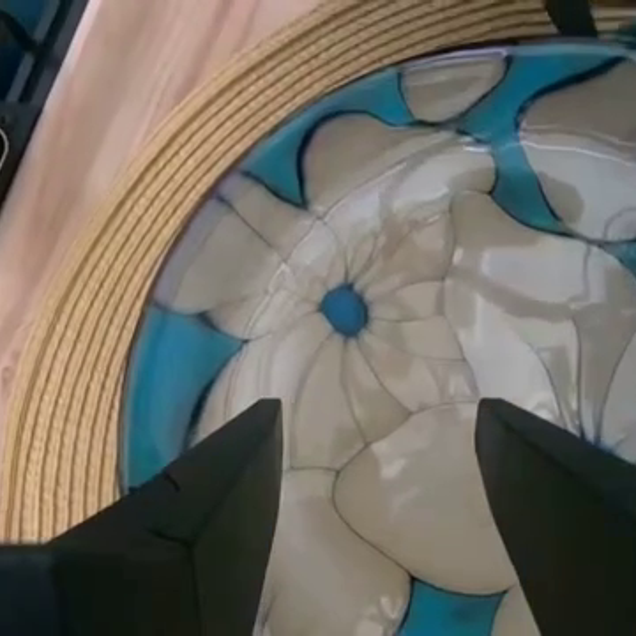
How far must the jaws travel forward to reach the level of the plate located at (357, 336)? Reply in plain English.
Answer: Along where the gripper points, the separation between its tips and the plate is 0.058 m.
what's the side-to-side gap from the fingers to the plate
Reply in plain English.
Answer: The off-center distance of the plate from the gripper centerline is 0.001 m to the left.
